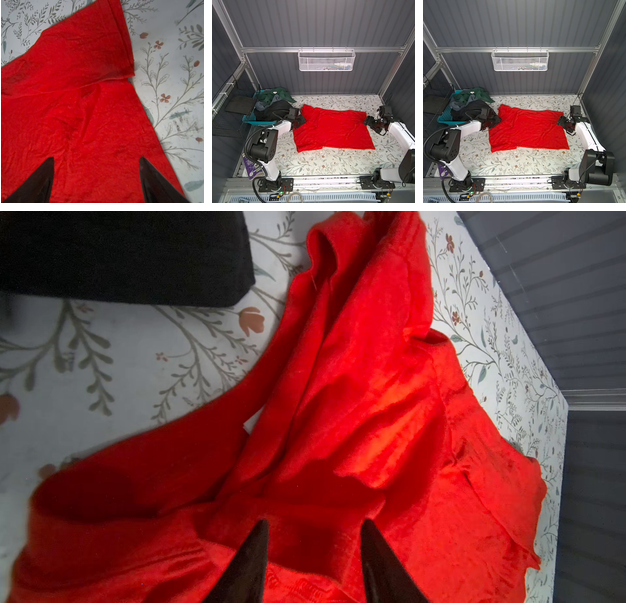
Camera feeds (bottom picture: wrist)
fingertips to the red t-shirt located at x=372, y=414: 10cm
